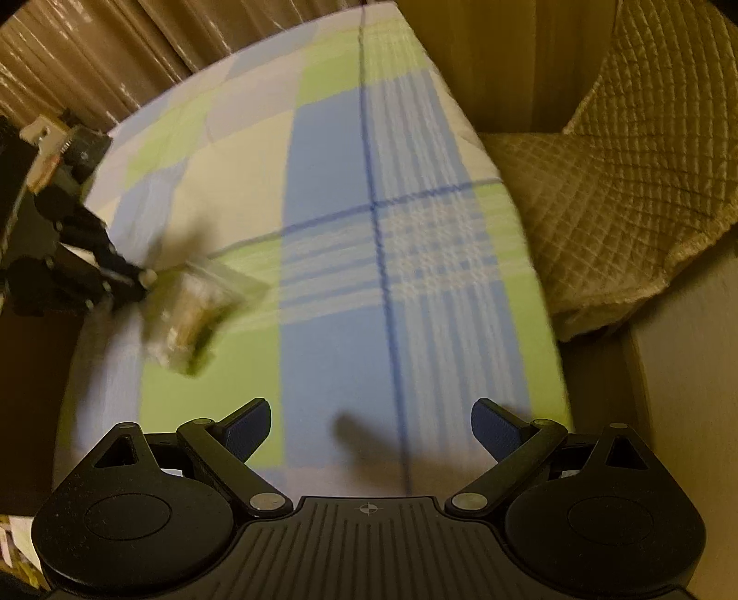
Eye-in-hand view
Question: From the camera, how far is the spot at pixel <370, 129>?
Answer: It's about 0.269 meters away.

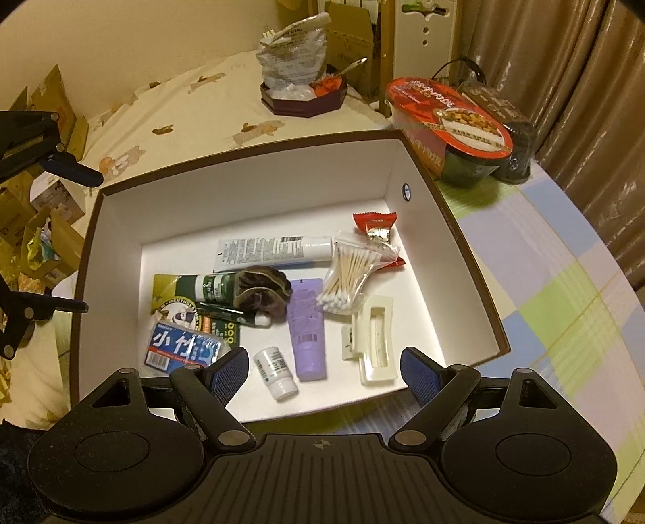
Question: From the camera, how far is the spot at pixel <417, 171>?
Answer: It's about 0.273 meters away.

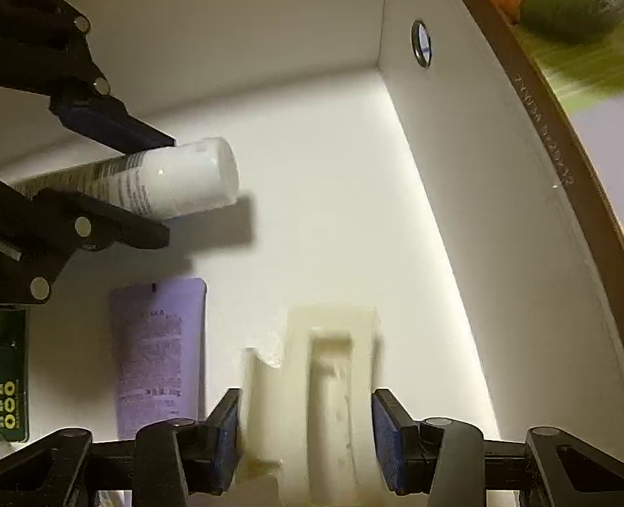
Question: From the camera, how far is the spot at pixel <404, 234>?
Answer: It's about 0.212 meters away.

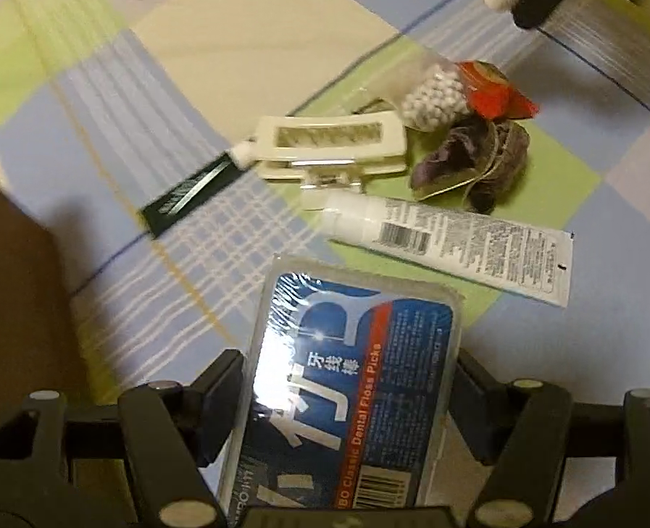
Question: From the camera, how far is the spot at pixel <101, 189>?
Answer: It's about 0.333 meters away.

